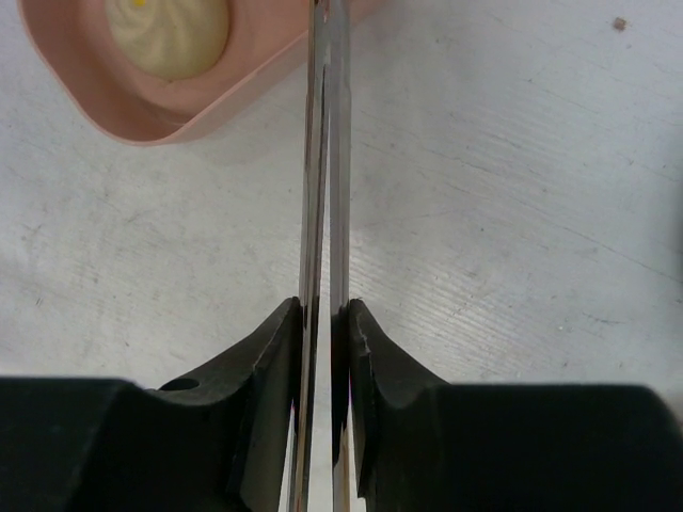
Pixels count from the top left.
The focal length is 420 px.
Input: To grab the pink tray near (141,109), do I steer left or right?
Output: left
Input: I need the approach-axis distance from the fingertips to the pink tray near (141,109).
Output: 12.6 cm
